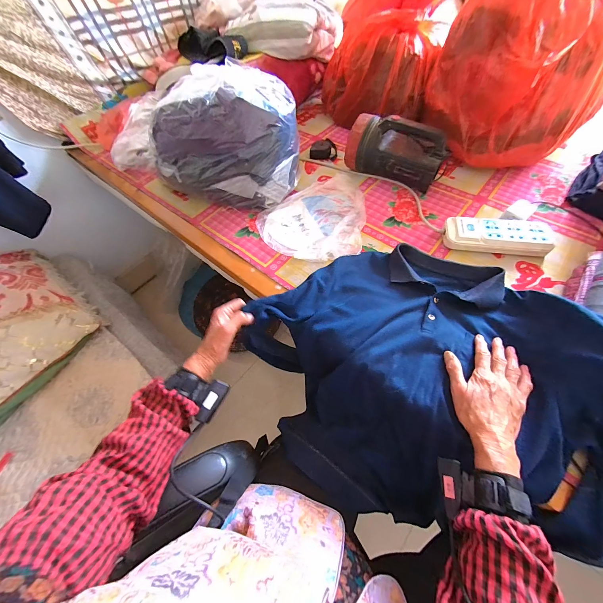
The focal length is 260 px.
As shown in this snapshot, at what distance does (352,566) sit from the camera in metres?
0.37

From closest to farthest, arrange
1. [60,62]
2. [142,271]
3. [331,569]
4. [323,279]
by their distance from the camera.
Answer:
[331,569], [323,279], [60,62], [142,271]

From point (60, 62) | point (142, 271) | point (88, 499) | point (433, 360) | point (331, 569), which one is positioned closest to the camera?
point (88, 499)

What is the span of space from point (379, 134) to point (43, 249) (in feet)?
4.20

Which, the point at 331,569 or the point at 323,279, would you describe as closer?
the point at 331,569

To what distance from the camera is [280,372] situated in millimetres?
1147

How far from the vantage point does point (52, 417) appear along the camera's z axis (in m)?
0.70

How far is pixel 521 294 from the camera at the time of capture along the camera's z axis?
1.554ft

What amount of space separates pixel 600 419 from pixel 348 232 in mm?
493

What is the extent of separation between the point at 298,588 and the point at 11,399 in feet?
2.80

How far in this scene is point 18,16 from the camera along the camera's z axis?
2.407ft

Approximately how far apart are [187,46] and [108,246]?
0.87 m

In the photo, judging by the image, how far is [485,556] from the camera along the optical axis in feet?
0.93

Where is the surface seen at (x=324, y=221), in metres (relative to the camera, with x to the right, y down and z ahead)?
(0.056, -0.192, 0.637)

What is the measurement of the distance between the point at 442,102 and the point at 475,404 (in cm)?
70.4

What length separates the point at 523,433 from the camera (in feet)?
1.25

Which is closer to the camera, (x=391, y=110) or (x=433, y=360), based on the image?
(x=433, y=360)

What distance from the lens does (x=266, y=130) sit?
1.893ft

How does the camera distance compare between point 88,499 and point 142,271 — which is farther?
point 142,271

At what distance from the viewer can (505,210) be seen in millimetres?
612

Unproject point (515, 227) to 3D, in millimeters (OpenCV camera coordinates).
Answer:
(449, -156, 554)

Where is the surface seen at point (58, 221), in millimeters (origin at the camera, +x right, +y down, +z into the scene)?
(-952, -315, 1036)

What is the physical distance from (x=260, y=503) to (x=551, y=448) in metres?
0.41
